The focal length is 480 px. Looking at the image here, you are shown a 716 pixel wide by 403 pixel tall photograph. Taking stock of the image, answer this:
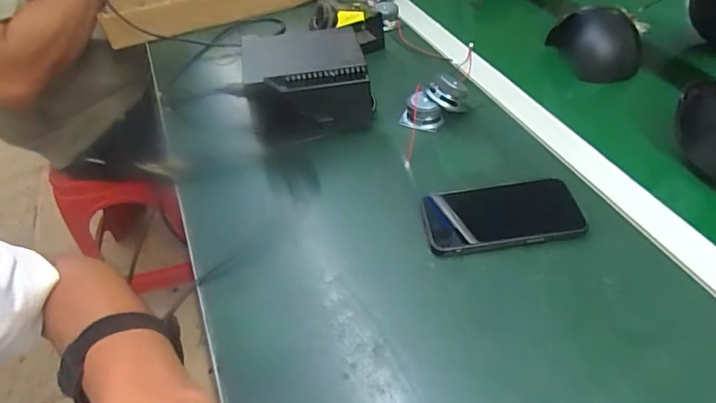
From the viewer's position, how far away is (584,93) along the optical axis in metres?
0.637

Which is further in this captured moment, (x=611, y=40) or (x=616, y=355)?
(x=611, y=40)

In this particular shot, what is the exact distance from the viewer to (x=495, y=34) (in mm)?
922

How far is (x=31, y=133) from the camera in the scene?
90.7 centimetres

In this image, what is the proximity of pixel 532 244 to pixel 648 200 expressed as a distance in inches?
5.00

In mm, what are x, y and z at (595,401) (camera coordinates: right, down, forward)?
(170, 143, 343)

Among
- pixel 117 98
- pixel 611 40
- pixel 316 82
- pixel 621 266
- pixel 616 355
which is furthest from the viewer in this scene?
pixel 117 98

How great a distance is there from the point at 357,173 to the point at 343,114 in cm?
7.7

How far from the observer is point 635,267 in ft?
1.342

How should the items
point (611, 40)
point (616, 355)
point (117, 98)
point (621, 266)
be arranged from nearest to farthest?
point (616, 355) < point (621, 266) < point (611, 40) < point (117, 98)

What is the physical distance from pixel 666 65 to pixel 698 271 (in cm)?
37.5

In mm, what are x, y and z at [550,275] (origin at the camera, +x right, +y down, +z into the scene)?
(166, 64, 412)

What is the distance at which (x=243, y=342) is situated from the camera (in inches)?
15.74

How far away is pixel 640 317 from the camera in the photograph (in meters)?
0.380

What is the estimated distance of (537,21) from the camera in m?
0.861

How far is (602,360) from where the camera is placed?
0.359 m

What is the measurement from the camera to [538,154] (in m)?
0.509

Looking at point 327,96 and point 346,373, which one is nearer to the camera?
point 346,373

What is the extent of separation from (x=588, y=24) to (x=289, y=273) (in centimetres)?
49.1

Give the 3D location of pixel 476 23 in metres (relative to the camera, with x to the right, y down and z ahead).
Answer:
(0.232, -0.349, 0.936)

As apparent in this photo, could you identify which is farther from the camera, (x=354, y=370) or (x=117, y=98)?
(x=117, y=98)

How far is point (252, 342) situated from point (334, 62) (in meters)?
0.308

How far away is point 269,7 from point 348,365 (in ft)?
2.167
